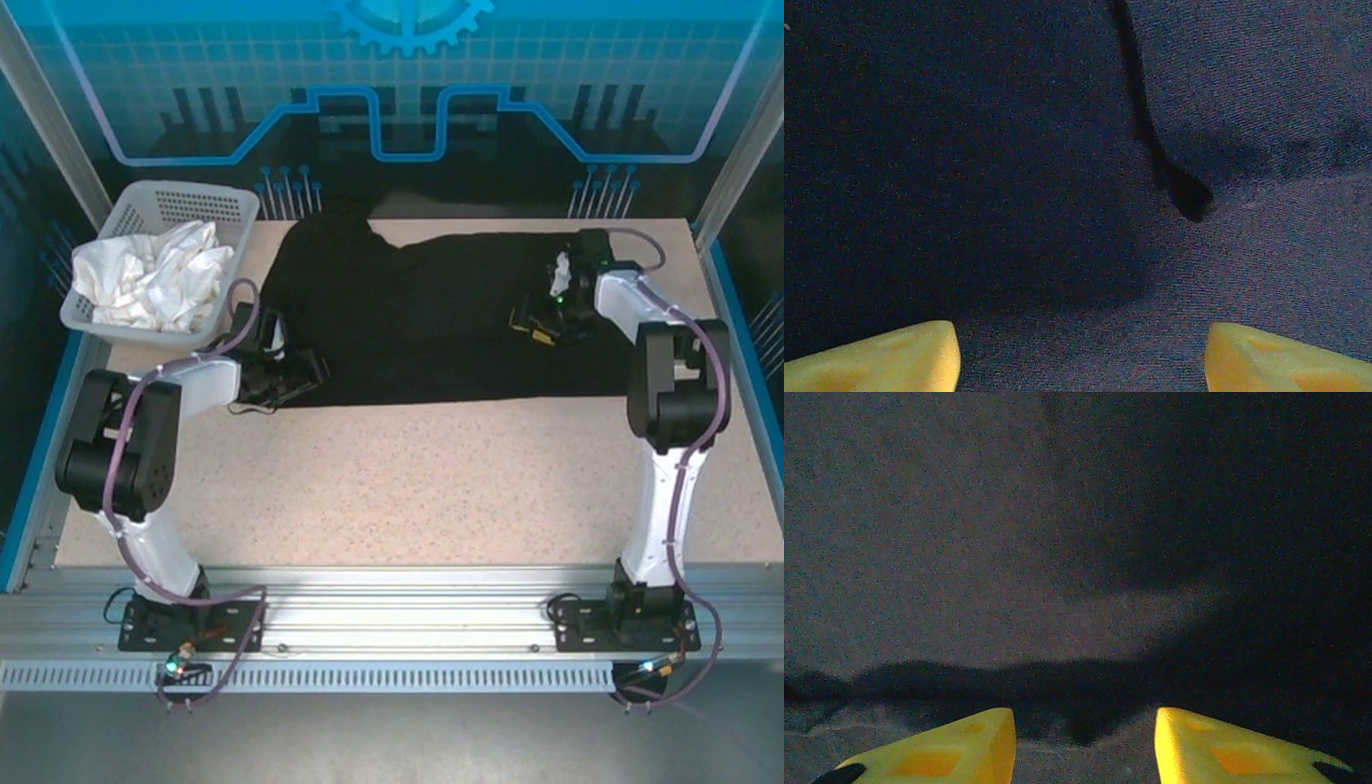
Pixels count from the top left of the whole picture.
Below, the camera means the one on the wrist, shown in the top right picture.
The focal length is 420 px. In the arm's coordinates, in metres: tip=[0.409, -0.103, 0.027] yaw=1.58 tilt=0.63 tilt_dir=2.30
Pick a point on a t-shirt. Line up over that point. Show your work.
T-shirt: pixel (944, 147)
Going straight down, the gripper lands at: (1052, 321)
Offset right in the picture ≈ -0.026 m
Offset up in the picture ≈ 0.043 m
Picture right, in the arm's axes = (cos(yaw), sin(yaw)) = (cos(1.58), sin(1.58)) = (-0.009, 1.000)
Picture up, in the arm's axes = (-sin(yaw), cos(yaw)) = (-1.000, -0.009)
Move = offset right · picture right + offset up · picture up = -0.026 · (-0.009, 1.000) + 0.043 · (-1.000, -0.009) = (-0.043, -0.026) m
Target = tip + move = (0.409, -0.103) + (-0.043, -0.026) = (0.366, -0.129) m
Length of the move = √((-0.043)² + (-0.026)²) = 0.050 m
Lined up before the move (within 0.02 m)? 0.050 ≥ 0.02, so no
